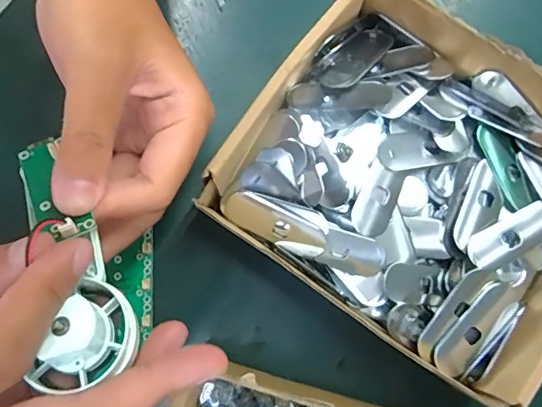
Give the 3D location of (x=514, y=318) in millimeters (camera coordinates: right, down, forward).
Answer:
(114, 53, 236)

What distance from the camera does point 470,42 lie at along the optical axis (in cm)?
23.8

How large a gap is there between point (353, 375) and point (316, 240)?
0.075 meters

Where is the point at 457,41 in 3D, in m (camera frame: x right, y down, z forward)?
(0.091, -0.080, 0.242)

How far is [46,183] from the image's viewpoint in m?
0.183

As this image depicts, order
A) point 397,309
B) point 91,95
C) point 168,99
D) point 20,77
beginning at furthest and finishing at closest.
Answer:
point 20,77 > point 397,309 > point 168,99 > point 91,95

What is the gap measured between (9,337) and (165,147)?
3.41 inches

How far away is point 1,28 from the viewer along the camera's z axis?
293mm

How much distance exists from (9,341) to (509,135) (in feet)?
0.765

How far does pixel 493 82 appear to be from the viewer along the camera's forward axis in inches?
9.83

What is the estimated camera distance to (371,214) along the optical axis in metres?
0.241

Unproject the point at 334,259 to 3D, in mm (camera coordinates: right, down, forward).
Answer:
(30, 26, 237)

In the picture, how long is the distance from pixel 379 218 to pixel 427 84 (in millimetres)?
73

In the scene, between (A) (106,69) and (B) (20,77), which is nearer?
(A) (106,69)

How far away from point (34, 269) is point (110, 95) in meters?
0.065

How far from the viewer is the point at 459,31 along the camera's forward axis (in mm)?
236

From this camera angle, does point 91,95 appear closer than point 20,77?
Yes

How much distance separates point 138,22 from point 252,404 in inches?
7.29

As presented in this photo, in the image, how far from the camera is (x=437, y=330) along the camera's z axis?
9.12 inches

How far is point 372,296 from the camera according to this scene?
0.235 m

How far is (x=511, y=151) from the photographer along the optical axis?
0.820 ft

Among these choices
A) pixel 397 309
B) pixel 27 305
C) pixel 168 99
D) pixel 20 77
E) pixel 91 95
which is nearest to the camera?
pixel 27 305

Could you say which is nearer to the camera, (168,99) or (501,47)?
(168,99)
